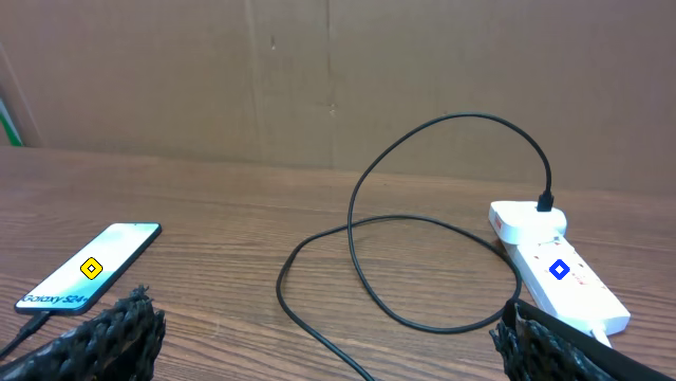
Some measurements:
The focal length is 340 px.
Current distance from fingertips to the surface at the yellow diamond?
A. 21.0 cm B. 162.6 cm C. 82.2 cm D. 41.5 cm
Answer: D
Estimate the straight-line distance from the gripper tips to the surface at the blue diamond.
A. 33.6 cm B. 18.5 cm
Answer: A
